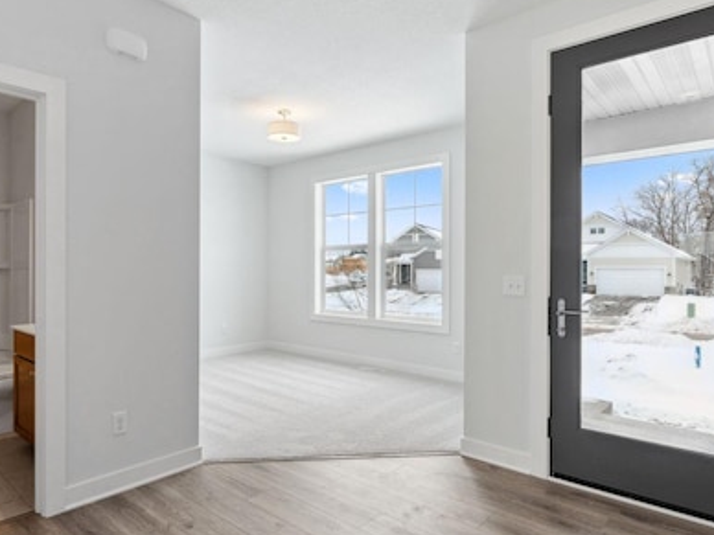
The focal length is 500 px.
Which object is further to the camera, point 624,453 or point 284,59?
point 284,59

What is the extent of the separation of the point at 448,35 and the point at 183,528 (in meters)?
3.31

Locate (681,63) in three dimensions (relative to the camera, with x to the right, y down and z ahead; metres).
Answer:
(1.57, -1.00, 2.72)

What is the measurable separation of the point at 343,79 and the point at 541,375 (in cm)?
269

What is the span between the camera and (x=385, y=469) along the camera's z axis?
306cm

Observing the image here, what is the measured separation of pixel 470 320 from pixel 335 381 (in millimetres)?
2307

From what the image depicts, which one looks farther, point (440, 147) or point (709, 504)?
point (440, 147)

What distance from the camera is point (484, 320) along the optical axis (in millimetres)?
3280

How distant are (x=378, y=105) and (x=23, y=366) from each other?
366cm

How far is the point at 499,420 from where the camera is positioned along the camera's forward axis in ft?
10.5

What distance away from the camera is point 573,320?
117 inches

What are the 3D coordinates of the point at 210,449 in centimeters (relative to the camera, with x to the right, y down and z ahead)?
(-98, 121, 323)

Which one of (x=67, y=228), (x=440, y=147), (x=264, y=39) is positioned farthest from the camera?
(x=440, y=147)

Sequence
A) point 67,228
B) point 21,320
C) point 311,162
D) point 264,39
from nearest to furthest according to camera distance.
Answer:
point 67,228
point 264,39
point 21,320
point 311,162

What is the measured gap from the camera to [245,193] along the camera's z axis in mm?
6969

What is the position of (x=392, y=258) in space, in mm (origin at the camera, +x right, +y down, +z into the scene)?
(395, -106, 6231)

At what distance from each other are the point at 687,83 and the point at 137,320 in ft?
10.0

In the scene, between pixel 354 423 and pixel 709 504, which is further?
pixel 354 423

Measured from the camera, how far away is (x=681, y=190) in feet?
8.89

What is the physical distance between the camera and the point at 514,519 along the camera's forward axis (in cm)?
251

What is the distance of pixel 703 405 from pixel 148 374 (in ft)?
9.28

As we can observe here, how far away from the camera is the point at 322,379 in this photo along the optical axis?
17.5 ft

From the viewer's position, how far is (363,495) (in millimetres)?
2685
